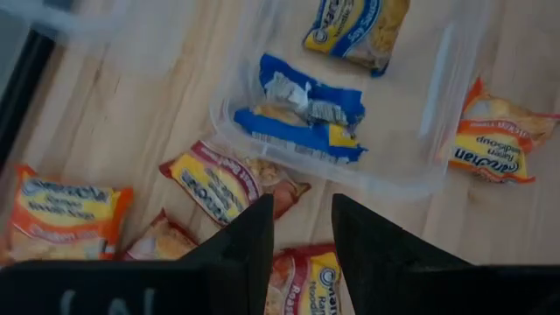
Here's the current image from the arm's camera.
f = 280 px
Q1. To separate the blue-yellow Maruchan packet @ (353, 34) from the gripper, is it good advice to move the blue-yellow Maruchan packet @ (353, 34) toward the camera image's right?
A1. Yes

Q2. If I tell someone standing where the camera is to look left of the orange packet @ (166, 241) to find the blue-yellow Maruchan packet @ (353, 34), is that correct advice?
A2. No

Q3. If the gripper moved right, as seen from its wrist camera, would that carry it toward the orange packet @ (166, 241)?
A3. No

